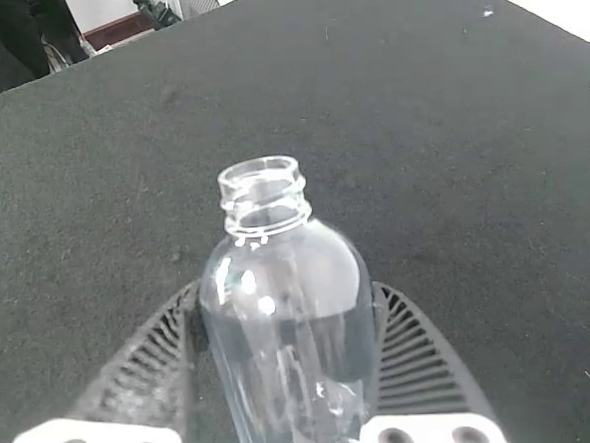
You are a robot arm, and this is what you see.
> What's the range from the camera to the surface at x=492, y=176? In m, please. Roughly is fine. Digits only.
0.28
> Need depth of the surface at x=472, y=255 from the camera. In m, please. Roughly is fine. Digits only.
0.26
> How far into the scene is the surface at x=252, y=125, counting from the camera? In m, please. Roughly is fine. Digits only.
0.32
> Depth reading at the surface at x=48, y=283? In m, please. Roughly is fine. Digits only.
0.28
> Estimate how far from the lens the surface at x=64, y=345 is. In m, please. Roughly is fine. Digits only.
0.26
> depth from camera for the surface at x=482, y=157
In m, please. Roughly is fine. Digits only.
0.29
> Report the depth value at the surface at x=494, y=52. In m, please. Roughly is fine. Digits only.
0.33
